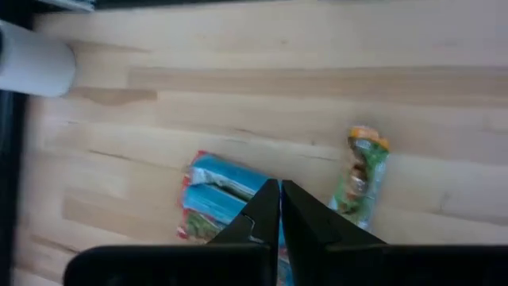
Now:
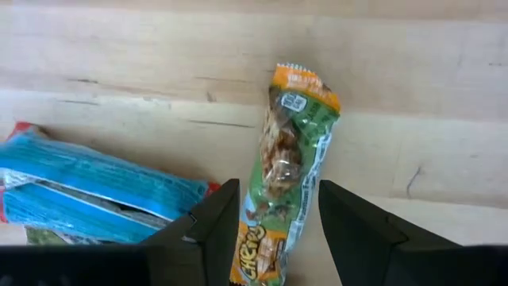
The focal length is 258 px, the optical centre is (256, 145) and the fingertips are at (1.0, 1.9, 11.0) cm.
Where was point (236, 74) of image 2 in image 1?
[329, 130]
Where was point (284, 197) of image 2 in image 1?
[356, 202]
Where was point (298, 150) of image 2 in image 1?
[365, 172]
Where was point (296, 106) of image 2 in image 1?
[364, 145]
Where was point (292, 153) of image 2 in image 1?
[362, 174]
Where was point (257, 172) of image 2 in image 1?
[340, 184]
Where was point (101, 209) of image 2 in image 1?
[241, 202]
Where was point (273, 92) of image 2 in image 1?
[351, 139]
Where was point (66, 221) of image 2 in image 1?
[215, 207]
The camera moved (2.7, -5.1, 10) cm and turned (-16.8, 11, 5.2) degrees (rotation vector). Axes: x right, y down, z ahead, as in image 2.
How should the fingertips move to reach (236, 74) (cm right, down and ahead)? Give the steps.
In image 1: (329, 130)
Lens distortion: small
With the camera's turn undone = (329, 130) rotated by (16.8, -11, -5.2) degrees = (275, 48)
Shift in x = 275 − 236 = 39 px
Pixels from centre = 275 − 256 = 19 px
Depth = (focal length × move right − pixels from centre × move ahead) ÷ shift = (258 × 2.7 − 19 × 10) ÷ 39 = (696.6 − 190) ÷ 39 = 506.6 ÷ 39 = 13.0 cm
Right of the camera = (x − centre x) × depth ÷ focal length = (236 − 256) × 13.0 ÷ 258 = -1.0 cm
Down from the camera = (y − centre y) × depth ÷ focal length = (74 − 145) × 13.0 ÷ 258 = -3.6 cm
From the fingertips = (right, down, depth) − fingertips = (-1.0, -3.6, 13.0) − (1.0, 1.9, 11.0) = (-2.0, -5.5, 2.0) cm
Between the fingers? no
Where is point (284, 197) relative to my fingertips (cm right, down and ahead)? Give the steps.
In image 1: (356, 202)
Lens distortion: small
With the camera's turn undone = (356, 202) rotated by (16.8, -11, -5.2) degrees = (302, 118)
Shift in y = 118 − 197 = -79 px
Pixels from centre = 118 − 145 = -27 px
Depth = (focal length × move down − pixels from centre × move ahead) ÷ shift = (258 × (-5.1) − (-27) × 10) ÷ (-79) = (-1315.8 − (-270)) ÷ (-79) = -1045.8 ÷ (-79) = 13.2 cm
Right of the camera = (x − centre x) × depth ÷ focal length = (284 − 256) × 13.2 ÷ 258 = 1.4 cm
Down from the camera = (y − centre y) × depth ÷ focal length = (197 − 145) × 13.2 ÷ 258 = 2.7 cm
From the fingertips = (right, down, depth) − fingertips = (1.4, 2.7, 13.2) − (1.0, 1.9, 11.0) = (0.4, 0.8, 2.2) cm
Between the fingers? no
